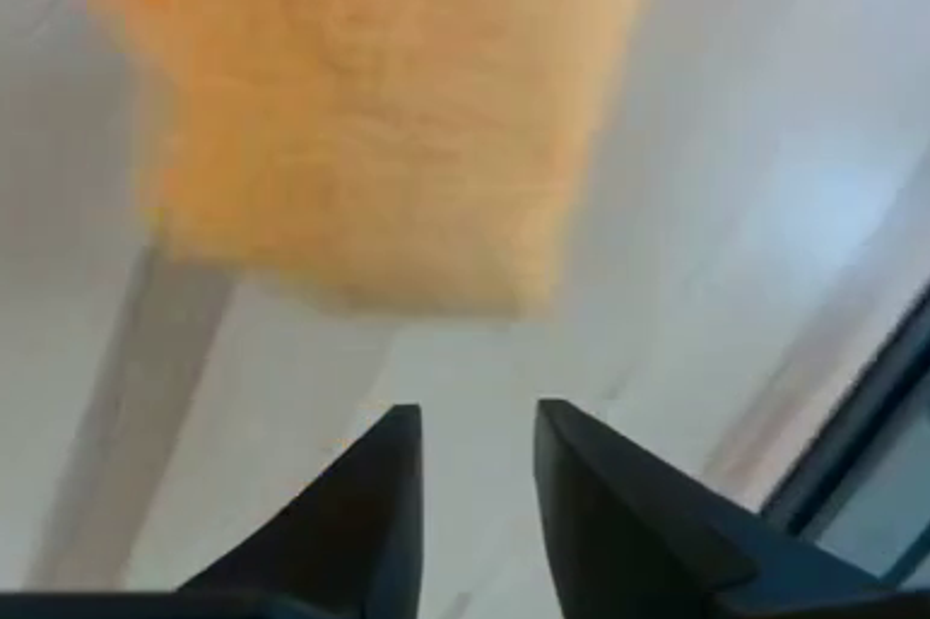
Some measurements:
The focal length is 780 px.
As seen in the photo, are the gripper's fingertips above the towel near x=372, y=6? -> No.
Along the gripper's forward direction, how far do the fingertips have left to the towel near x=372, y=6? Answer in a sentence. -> The gripper's remaining advance to be level with the towel is 1.1 inches.
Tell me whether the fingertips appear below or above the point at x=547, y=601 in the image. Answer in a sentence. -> The fingertips appear above the point at x=547, y=601 in the image.
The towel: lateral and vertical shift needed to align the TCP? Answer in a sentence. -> Along its own axes, the gripper should go toward the towel by 0.6 inches to the left and 2.3 inches up.
